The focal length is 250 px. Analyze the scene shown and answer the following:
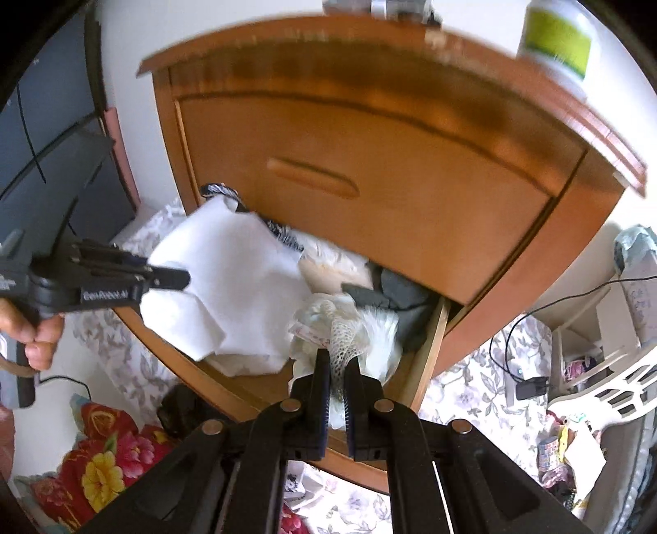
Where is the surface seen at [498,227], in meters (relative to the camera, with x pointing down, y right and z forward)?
(-0.049, 0.132, 0.165)

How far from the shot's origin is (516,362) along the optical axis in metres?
0.48

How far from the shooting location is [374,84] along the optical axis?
125 millimetres

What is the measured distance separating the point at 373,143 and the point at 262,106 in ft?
0.34

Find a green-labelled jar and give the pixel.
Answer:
(554, 41)

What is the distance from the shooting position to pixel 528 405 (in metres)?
0.42

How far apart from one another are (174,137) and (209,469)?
0.33 metres

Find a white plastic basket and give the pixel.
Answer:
[616, 382]

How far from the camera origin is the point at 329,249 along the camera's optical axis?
0.35 m

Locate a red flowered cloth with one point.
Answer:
(107, 452)

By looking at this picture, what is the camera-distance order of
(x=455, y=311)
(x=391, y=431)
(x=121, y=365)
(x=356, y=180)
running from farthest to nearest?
1. (x=121, y=365)
2. (x=455, y=311)
3. (x=356, y=180)
4. (x=391, y=431)

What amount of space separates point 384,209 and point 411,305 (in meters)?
0.15

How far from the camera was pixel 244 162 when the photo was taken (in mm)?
230

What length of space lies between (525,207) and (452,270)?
93mm

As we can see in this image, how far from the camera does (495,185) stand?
0.14 meters

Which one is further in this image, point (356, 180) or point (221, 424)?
point (356, 180)

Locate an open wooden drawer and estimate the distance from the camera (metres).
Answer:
(427,353), 0.253 metres

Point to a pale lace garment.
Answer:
(349, 329)

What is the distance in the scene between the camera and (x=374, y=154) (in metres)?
0.17

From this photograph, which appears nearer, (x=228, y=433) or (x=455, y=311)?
(x=228, y=433)

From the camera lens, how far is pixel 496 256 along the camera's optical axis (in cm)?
18.3

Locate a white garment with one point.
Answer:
[238,271]

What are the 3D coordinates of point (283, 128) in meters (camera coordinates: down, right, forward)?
(-0.137, -0.040, 0.183)
